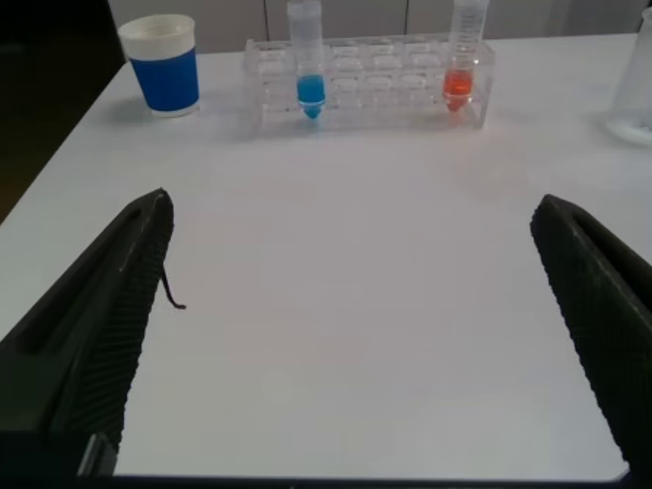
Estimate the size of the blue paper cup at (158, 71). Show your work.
True size: about 10.8 cm
Edges: (156, 15), (161, 115)
Size in the image = sqrt((161 - 156)^2 + (115 - 15)^2) = 100 px
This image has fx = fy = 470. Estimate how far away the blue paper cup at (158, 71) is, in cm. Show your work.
Distance = focal length * true size / size in the image = 470 * 10.8 / 100 = 50.8 cm
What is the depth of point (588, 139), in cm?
45.4
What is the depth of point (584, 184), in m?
0.400
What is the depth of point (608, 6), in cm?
118.9
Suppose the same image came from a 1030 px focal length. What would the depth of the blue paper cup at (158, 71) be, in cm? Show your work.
Distance = focal length * true size / size in the image = 1030 * 10.8 / 100 = 111.2 cm
